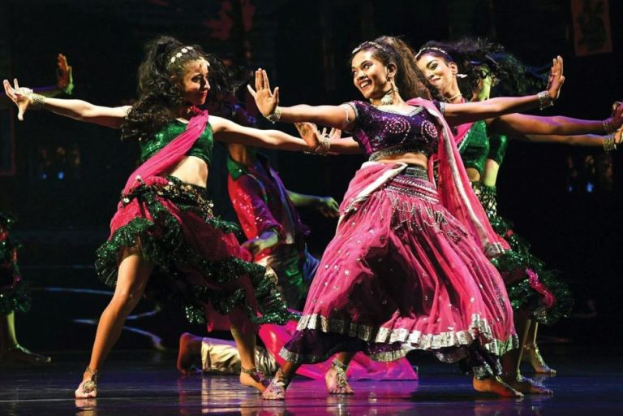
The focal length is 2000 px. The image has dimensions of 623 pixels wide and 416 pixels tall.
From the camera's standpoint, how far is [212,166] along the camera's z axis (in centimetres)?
1535

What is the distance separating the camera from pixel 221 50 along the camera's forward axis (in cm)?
1509

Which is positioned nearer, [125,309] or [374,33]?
[125,309]

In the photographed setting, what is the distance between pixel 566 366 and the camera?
10.6 meters

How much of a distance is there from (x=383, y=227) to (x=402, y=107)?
2.03ft

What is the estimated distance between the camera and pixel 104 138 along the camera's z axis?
15.2 m

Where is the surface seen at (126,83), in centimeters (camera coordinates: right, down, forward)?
(-139, -93, 1494)

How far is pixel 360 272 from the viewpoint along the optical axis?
7215mm

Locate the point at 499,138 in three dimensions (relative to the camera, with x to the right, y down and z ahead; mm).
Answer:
(884, -326, 9398)

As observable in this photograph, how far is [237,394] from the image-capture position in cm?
786

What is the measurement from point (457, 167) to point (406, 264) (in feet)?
2.08

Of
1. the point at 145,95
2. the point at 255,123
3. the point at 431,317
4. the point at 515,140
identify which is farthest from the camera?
the point at 515,140

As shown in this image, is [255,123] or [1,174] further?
[1,174]

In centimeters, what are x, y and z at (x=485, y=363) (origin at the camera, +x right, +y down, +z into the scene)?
(61, 54, 700)

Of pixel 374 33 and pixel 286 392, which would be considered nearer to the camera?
pixel 286 392

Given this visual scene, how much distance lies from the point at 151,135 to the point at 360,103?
42.7 inches

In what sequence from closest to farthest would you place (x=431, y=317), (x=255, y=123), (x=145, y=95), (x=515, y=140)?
(x=431, y=317) < (x=145, y=95) < (x=255, y=123) < (x=515, y=140)

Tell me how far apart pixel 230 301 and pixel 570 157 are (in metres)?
7.23

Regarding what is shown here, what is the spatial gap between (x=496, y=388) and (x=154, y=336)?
293 inches

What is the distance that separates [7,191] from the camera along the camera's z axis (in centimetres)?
1486

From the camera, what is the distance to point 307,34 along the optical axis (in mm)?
15318

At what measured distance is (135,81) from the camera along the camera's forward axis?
49.0ft

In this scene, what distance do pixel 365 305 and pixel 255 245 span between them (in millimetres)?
3735
